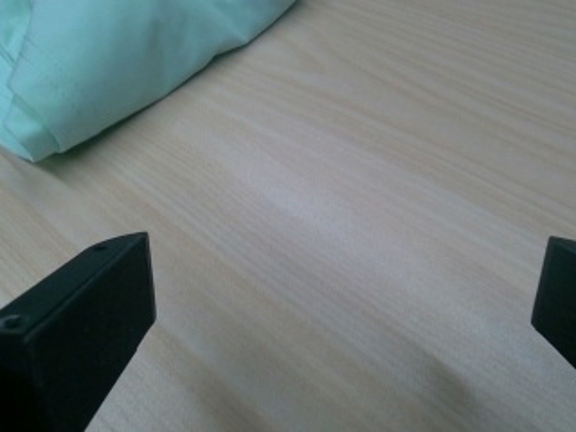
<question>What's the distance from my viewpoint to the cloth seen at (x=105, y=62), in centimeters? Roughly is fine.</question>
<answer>The distance from the camera to the cloth seen at (x=105, y=62) is 15 cm.</answer>
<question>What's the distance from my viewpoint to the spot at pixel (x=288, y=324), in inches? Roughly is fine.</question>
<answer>In camera coordinates, the spot at pixel (x=288, y=324) has a depth of 5 in.</answer>
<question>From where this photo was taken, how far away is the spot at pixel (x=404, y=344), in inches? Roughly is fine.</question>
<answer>Seen from the camera, the spot at pixel (x=404, y=344) lies at a depth of 5 in.</answer>
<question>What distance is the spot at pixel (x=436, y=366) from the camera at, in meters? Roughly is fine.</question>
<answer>In camera coordinates, the spot at pixel (x=436, y=366) has a depth of 0.11 m.</answer>
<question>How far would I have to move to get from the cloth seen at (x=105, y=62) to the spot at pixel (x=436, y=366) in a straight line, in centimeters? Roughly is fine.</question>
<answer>The straight-line distance between the cloth seen at (x=105, y=62) and the spot at pixel (x=436, y=366) is 16 cm.</answer>
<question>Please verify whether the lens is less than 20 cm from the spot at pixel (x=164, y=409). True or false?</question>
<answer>True</answer>
